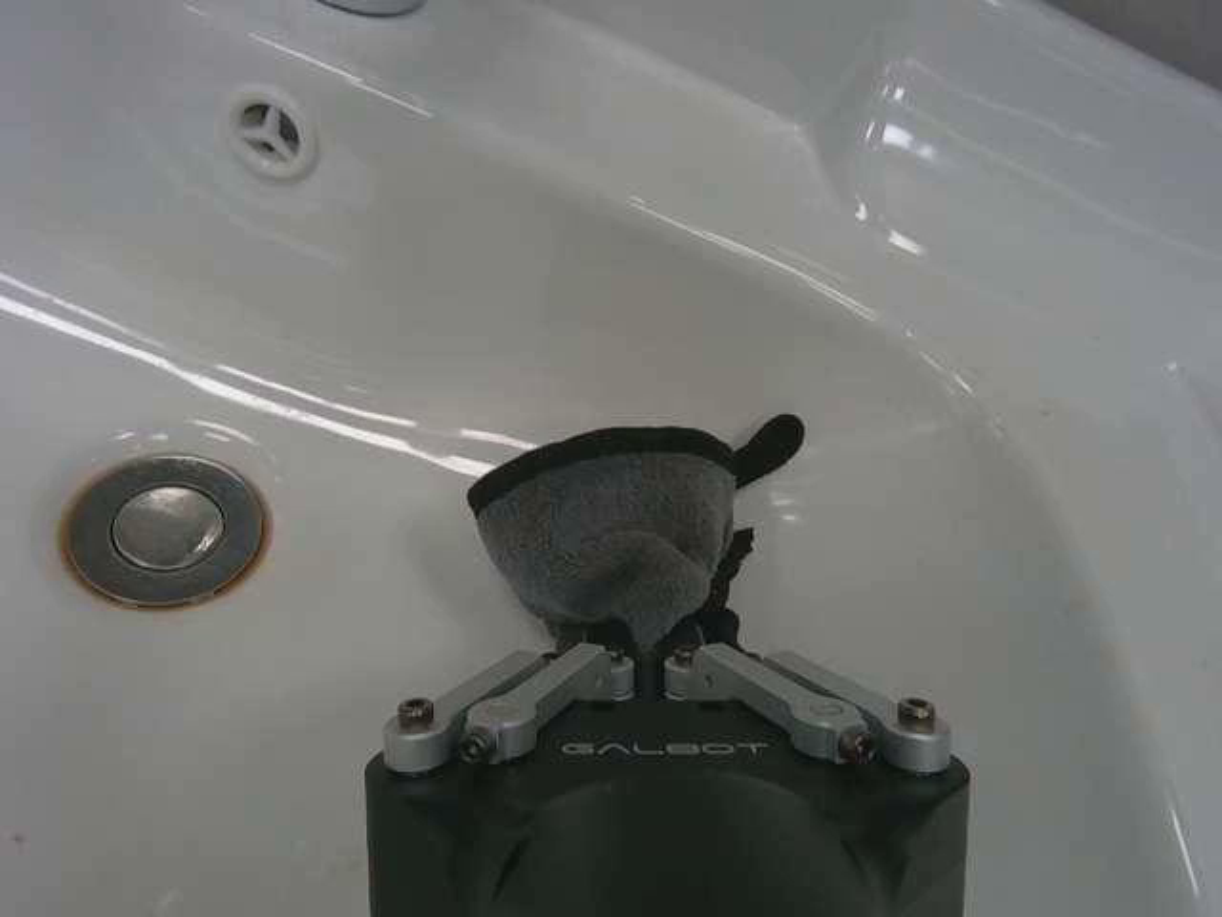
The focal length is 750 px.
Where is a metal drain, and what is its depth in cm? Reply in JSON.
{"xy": [163, 528], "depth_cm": 24.5}
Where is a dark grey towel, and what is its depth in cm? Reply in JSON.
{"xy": [608, 528], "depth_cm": 19.7}
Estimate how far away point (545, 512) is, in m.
0.203
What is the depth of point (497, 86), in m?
0.230
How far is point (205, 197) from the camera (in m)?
0.238
